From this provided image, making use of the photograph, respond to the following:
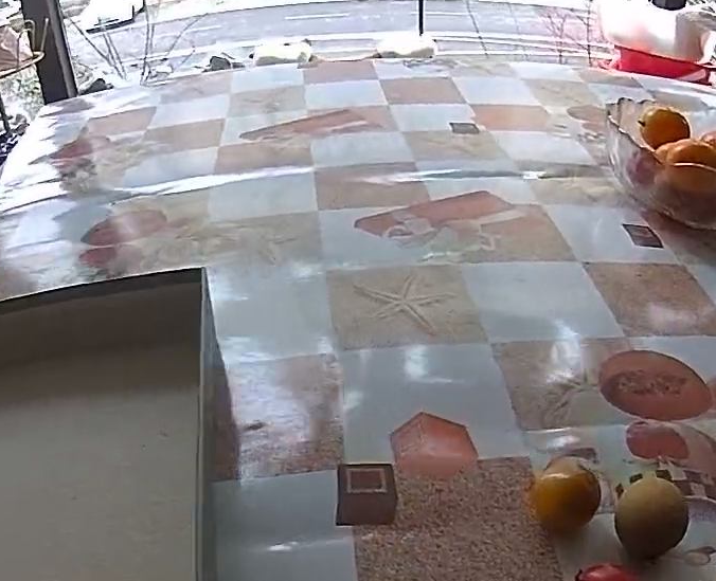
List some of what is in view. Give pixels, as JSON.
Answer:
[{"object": "tray", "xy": [209, 501]}]

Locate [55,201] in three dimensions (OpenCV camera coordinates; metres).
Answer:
(-0.204, -0.072, 0.419)

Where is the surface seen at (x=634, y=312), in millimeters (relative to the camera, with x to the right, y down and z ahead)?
(133, 5, 298)

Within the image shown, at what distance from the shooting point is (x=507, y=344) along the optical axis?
27.6 centimetres

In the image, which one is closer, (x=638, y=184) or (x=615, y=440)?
(x=615, y=440)

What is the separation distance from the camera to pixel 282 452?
0.227m

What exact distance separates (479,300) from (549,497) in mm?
125

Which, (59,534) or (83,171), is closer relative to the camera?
(59,534)

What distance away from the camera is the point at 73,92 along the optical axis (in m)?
1.669

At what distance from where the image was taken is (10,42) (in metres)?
1.311

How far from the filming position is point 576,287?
313 millimetres

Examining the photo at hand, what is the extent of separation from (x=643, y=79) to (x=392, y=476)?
23.20 inches

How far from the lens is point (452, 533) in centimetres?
19.8

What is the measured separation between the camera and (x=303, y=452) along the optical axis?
0.745 feet

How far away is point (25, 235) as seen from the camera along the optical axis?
383 millimetres

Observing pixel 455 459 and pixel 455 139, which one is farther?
pixel 455 139

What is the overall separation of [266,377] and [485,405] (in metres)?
0.088

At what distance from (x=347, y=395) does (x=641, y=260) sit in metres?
0.191
